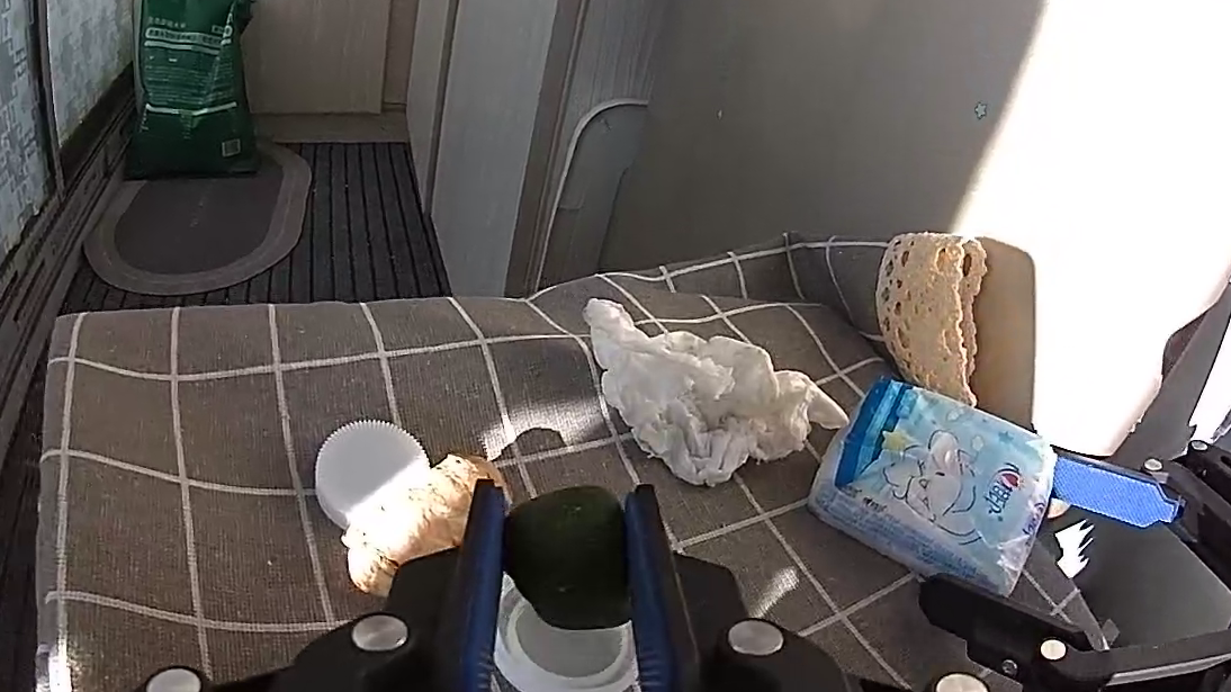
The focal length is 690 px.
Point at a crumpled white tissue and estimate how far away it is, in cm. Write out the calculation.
Location: (703, 410)
Endpoints: (683, 482), (725, 336)
Apparent span = sqrt((725 - 683)^2 + (482 - 336)^2) = 152 px
Actual span: about 4.8 cm
Distance = focal length * actual span / apparent span = 690 * 4.8 / 152 = 21.8 cm
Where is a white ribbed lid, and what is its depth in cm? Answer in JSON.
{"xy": [366, 472], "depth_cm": 17.0}
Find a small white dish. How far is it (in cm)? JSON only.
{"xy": [558, 667], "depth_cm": 14.8}
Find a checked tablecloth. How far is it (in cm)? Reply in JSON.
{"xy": [177, 484], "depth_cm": 15.1}
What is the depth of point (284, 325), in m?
0.206
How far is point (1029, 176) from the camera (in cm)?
20.8
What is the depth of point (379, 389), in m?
0.198
